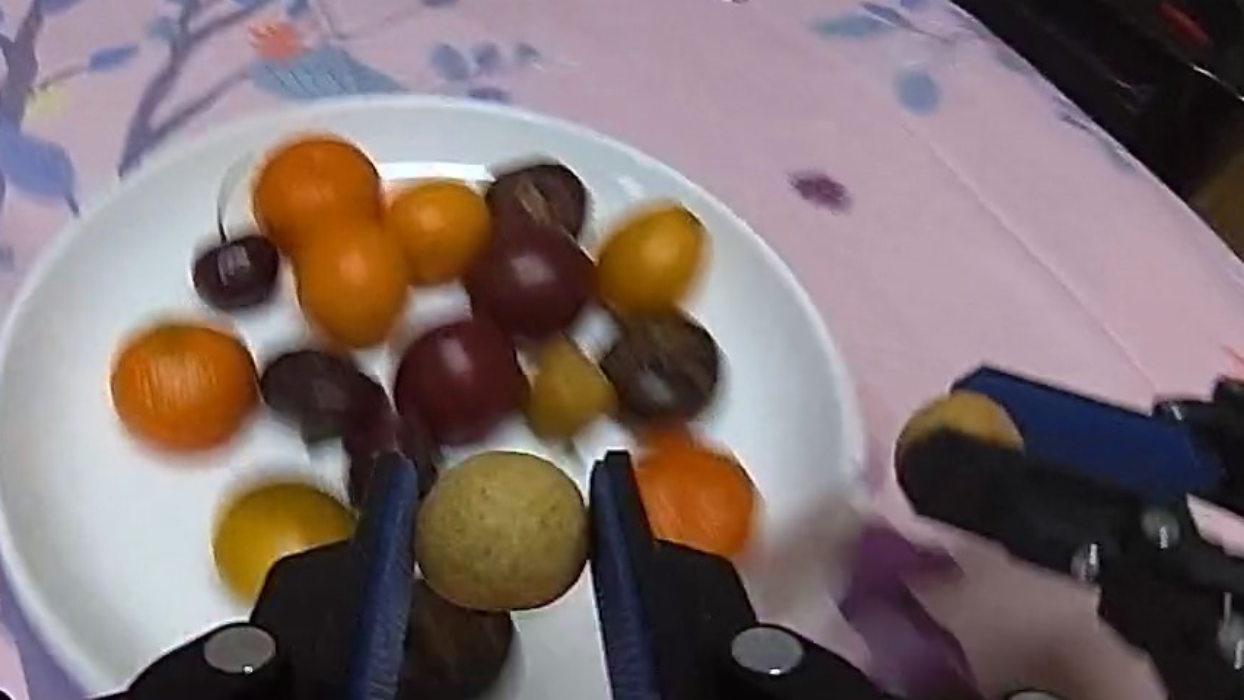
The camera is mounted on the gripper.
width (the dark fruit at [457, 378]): 0.035m
